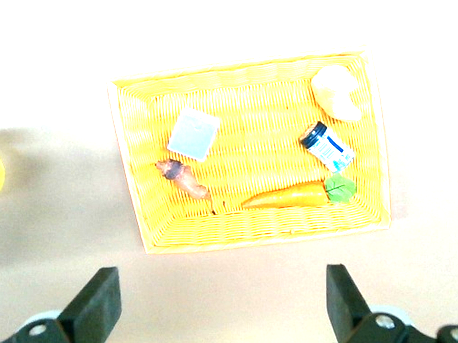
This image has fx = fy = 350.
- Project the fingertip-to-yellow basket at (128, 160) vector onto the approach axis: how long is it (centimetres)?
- about 37.2 cm
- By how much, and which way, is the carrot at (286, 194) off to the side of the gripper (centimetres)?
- right by 7.9 cm
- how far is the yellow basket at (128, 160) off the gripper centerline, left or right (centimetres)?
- left by 16.6 cm
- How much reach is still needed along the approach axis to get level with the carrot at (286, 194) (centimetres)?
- about 40.9 cm
